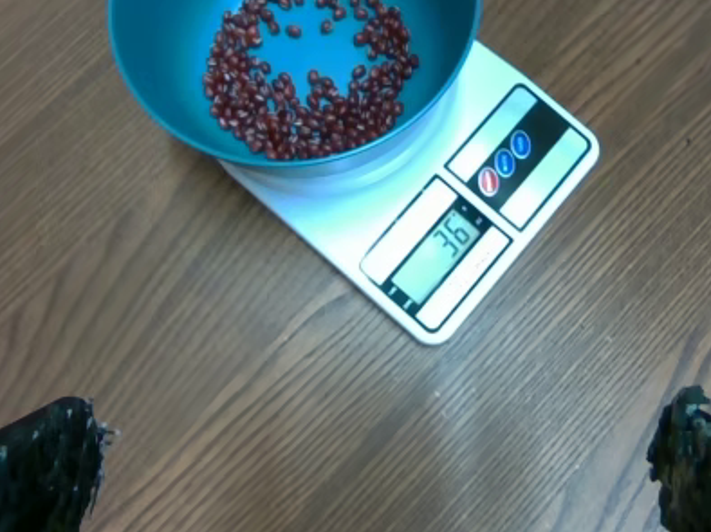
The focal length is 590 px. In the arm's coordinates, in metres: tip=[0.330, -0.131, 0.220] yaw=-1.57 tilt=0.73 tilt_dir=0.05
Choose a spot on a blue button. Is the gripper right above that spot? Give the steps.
Blue button: at (520, 141)
Spot straight below the gripper: (401, 403)
Error right in the image ≈ 0.066 m
Error up in the image ≈ 0.141 m
Image right, in the arm's axes = (cos(yaw), sin(yaw)) = (cos(-1.57), sin(-1.57)) = (0.001, -1.000)
Image up, in the arm's axes = (-sin(yaw), cos(yaw)) = (1.000, 0.001)
Move = error right * image right + error up * image up = 0.066 * (0.001, -1.000) + 0.141 * (1.000, 0.001) = (0.141, -0.066) m
Target = tip + move = (0.330, -0.131) + (0.141, -0.066) = (0.471, -0.197) m
Distance to move = sqrt(0.141^2 + (-0.066)^2) = 0.156 m
Lined up (within 0.02 m)? 0.156 >= 0.02, so no
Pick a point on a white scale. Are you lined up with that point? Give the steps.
White scale: at (424, 220)
Spot straight below the gripper: (401, 403)
Error right in the image ≈ 0.013 m
Error up in the image ≈ 0.095 m
Image right, in the arm's axes = (cos(yaw), sin(yaw)) = (cos(-1.57), sin(-1.57)) = (0.001, -1.000)
Image up, in the arm's axes = (-sin(yaw), cos(yaw)) = (1.000, 0.001)
Move = error right * image right + error up * image up = 0.013 * (0.001, -1.000) + 0.095 * (1.000, 0.001) = (0.095, -0.013) m
Target = tip + move = (0.330, -0.131) + (0.095, -0.013) = (0.425, -0.144) m
Distance to move = sqrt(0.095^2 + (-0.013)^2) = 0.096 m
Lined up (within 0.02 m)? 0.096 >= 0.02, so no
